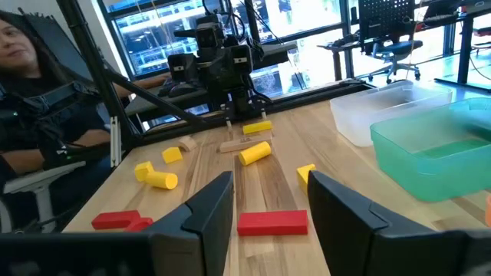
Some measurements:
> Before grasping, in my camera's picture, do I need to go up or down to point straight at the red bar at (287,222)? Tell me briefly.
In the picture, down.
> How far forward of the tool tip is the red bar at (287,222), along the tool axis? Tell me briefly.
Approximately 0.159 m.
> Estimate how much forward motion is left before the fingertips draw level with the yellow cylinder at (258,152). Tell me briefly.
0.360 m or so.
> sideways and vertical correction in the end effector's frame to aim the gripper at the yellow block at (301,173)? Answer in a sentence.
The gripper should go 0.065 m to the right and 0.125 m down.
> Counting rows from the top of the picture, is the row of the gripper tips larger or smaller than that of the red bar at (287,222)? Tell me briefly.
The row number is smaller for the gripper tips.
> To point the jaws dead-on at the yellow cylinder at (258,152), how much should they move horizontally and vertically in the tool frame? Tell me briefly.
It's 0.003 m to the right and 0.142 m down.
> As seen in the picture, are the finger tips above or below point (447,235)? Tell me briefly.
The finger tips appear above point (447,235) in the picture.
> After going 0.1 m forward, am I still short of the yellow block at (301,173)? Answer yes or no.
Yes.
